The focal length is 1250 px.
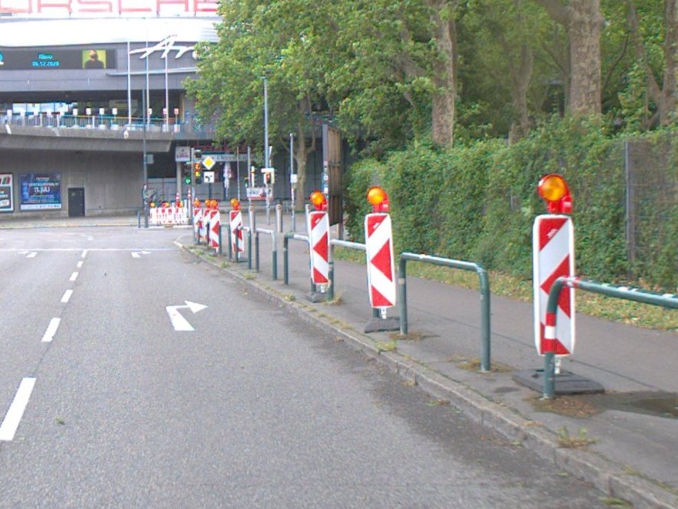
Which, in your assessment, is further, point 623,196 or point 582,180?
point 582,180

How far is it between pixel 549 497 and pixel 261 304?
42.6 ft

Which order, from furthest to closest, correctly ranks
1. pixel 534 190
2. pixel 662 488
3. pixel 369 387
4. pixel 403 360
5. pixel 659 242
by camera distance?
pixel 534 190 → pixel 659 242 → pixel 403 360 → pixel 369 387 → pixel 662 488

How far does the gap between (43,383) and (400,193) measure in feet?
59.3

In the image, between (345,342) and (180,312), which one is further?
(180,312)

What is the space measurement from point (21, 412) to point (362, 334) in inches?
220

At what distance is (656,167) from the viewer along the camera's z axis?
666 inches

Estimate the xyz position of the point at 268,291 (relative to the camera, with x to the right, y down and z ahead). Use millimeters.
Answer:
(-1216, 606, 21371)

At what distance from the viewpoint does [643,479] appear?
667 centimetres

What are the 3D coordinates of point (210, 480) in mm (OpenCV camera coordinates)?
(-734, 1223, 7089)

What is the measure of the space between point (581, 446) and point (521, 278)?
13.1 m

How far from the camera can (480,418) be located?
9.31 metres

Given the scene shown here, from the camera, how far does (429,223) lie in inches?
1061

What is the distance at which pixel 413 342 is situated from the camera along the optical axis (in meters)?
12.8

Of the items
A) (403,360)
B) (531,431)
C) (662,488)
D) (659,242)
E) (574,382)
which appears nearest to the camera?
(662,488)

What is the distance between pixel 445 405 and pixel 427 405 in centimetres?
14

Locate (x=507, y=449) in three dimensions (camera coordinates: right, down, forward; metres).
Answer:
(1.05, 1.16, 8.00)

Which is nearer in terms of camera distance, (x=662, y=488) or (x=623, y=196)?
(x=662, y=488)

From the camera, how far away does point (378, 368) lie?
11916 millimetres

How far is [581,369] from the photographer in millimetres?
10381

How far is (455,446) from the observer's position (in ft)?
26.8

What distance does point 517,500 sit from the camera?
6662 millimetres

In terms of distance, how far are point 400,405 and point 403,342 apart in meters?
3.18
